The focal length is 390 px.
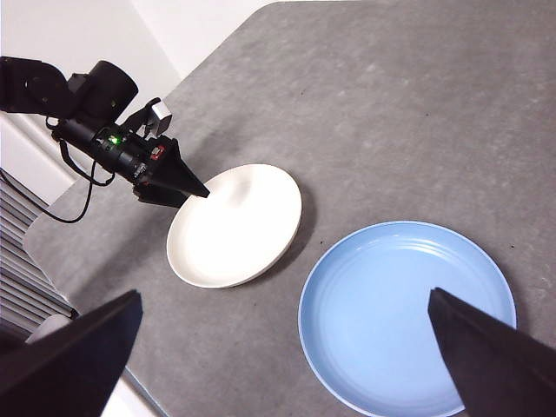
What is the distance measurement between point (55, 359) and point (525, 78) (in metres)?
0.603

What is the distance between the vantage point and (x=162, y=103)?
0.500m

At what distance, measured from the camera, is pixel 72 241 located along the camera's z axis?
2.172ft

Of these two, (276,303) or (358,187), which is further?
(358,187)

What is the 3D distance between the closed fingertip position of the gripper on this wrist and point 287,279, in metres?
0.348

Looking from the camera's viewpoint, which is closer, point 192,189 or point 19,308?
point 192,189

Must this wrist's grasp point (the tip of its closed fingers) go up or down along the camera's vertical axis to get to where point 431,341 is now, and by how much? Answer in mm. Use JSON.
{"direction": "down", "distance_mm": 95}

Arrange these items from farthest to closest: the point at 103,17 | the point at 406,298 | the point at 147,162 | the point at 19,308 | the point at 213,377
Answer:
the point at 19,308 → the point at 103,17 → the point at 147,162 → the point at 213,377 → the point at 406,298

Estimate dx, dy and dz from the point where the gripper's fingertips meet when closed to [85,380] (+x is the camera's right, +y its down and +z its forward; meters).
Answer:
(-0.049, 0.012, -0.029)

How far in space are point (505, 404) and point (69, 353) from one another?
9.8 cm

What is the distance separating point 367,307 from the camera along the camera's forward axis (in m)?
0.403

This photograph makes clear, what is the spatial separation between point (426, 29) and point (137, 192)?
53.4cm

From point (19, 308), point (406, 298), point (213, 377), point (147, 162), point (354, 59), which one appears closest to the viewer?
point (406, 298)

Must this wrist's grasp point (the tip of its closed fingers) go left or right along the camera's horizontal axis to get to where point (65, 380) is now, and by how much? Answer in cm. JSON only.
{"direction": "left", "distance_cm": 5.0}

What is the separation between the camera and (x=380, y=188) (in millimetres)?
496

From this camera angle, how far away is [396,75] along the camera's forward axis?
0.619 meters

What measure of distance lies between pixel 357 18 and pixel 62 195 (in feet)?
2.172

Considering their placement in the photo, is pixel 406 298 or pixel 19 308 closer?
pixel 406 298

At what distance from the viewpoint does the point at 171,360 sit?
459 millimetres

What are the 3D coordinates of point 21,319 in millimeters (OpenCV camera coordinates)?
(-957, 407, 1424)

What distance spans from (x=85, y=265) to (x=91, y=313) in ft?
1.892

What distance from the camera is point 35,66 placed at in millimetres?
397

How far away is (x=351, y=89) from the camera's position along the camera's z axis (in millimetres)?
638

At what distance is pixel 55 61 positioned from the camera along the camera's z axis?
1226mm

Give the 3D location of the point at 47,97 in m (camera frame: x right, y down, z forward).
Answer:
(-0.248, -0.114, 0.411)

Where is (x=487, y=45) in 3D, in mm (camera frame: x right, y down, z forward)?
(299, -239, 581)

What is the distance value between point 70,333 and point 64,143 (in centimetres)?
44.6
